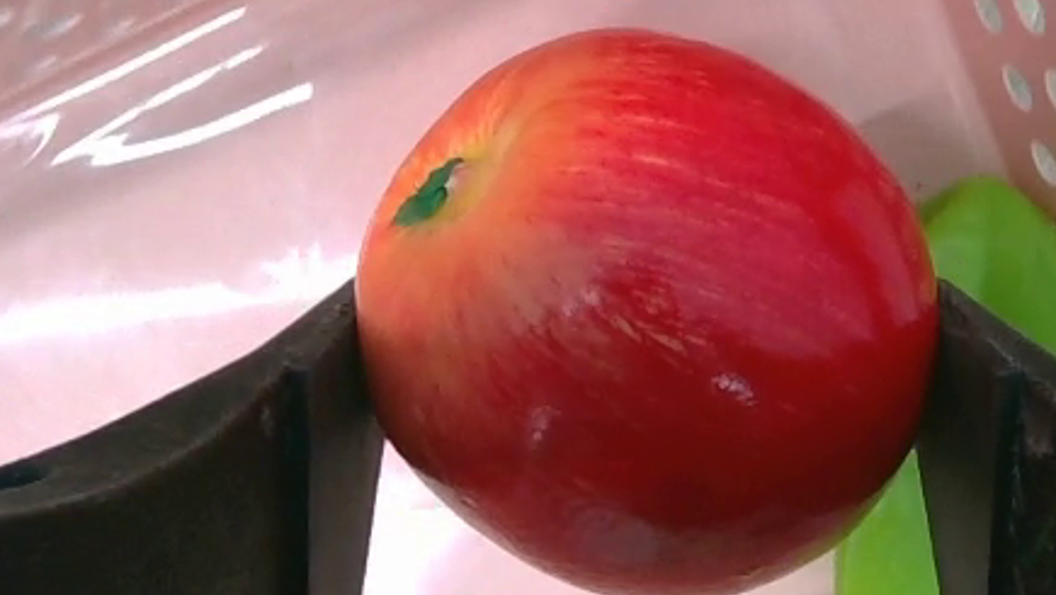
Q: What's the red apple located at 644,278's width?
A: 0.31 m B: 0.15 m C: 0.07 m
A: C
Q: Estimate how far from the lens the red apple located at 644,278 is.
A: 0.02 m B: 0.10 m C: 0.01 m D: 0.05 m
A: B
